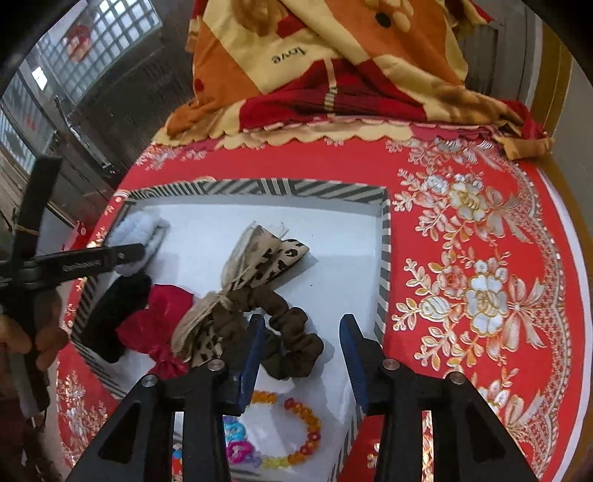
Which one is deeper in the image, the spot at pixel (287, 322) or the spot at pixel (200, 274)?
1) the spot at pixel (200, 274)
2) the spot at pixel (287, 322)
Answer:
1
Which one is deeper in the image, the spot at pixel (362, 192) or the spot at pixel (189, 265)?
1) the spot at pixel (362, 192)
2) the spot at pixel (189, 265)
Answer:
2
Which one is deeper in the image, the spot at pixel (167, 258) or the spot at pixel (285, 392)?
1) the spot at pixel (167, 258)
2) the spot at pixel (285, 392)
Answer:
1
